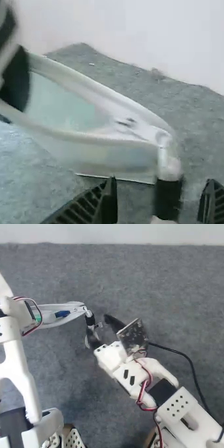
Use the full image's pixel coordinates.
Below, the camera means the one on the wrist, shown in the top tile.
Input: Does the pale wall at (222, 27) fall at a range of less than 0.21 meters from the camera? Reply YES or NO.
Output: NO
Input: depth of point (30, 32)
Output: roughly 0.862 meters
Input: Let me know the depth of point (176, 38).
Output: roughly 0.503 meters
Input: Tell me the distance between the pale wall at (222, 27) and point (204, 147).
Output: roughly 0.187 meters
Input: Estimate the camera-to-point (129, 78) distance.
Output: roughly 0.551 meters
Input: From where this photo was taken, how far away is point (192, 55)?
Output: roughly 0.492 meters
